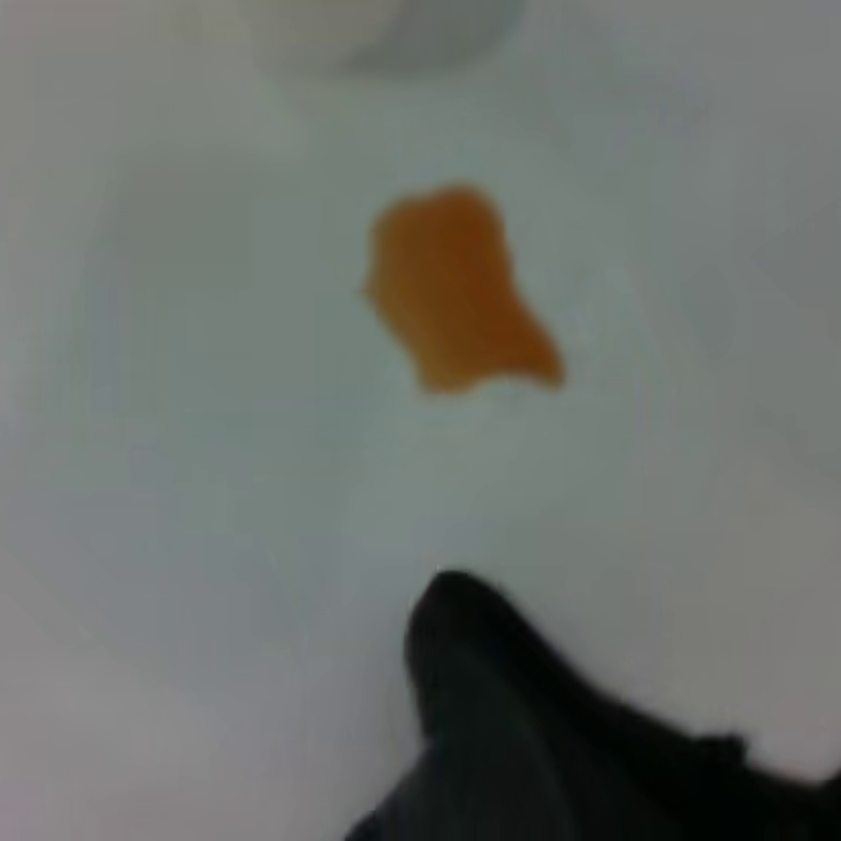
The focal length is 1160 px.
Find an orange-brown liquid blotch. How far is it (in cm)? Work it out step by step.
Position in the image: (441, 284)
Edge pixels: (391, 332), (513, 279)
Apparent size = √((513 - 391)² + (332 - 279)²) = 133 px
Physical size ≈ 3.2 cm
Depth = focal length · physical size / apparent size = 1160 · 3.2 / 133 = 27.9 cm
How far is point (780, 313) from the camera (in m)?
0.276
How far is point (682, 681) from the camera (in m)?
0.238
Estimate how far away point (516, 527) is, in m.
0.248
